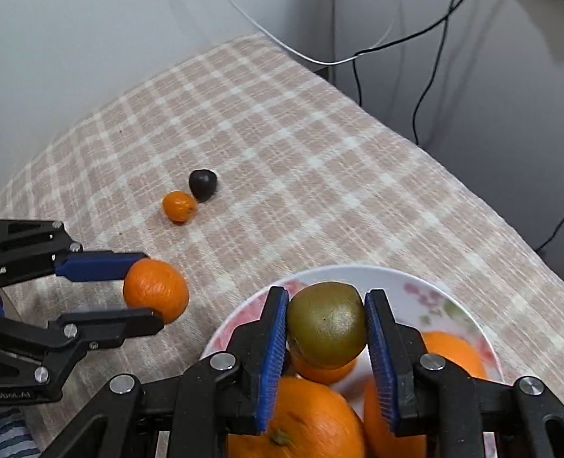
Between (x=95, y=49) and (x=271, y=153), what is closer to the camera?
(x=271, y=153)

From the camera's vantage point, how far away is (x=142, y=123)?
0.34m

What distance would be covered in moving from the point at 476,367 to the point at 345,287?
8.2 cm

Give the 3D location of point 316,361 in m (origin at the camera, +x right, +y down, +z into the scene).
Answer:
(0.011, 0.046, 0.109)

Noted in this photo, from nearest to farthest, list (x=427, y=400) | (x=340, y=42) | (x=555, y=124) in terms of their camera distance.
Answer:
(x=427, y=400) → (x=555, y=124) → (x=340, y=42)

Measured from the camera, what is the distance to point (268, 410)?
0.07 meters

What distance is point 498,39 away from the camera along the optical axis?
10.34 inches

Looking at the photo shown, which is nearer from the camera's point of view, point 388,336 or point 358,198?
point 388,336

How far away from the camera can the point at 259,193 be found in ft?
0.89

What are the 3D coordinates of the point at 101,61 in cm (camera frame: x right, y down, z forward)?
(-23.6, -20.4, 33.8)

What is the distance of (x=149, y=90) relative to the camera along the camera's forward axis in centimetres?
37.6

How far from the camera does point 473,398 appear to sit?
0.195 ft

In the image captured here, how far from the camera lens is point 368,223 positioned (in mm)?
247

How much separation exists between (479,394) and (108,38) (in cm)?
45.9

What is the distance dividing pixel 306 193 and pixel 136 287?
0.15 meters

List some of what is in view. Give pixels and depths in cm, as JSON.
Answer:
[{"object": "smooth green-brown kiwi", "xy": [325, 324], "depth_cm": 10.6}, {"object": "flowered plate", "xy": [450, 305], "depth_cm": 17.5}]

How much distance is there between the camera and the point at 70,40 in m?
0.29

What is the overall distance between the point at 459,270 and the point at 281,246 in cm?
13.3
